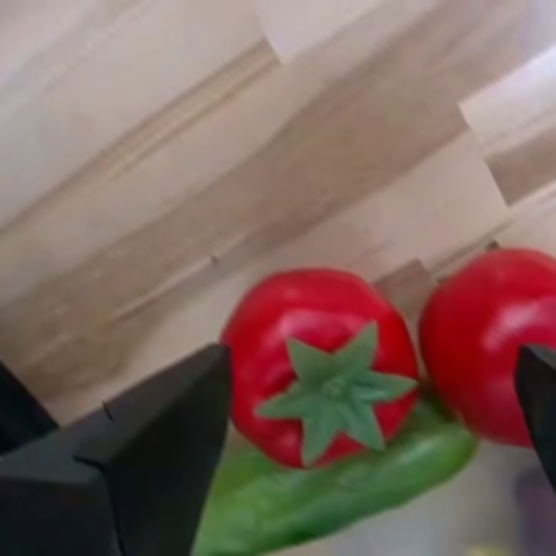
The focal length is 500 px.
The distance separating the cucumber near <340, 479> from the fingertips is 0.106 m.
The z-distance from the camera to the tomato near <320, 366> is 0.151 m.
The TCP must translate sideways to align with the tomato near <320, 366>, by 0.015 m left.
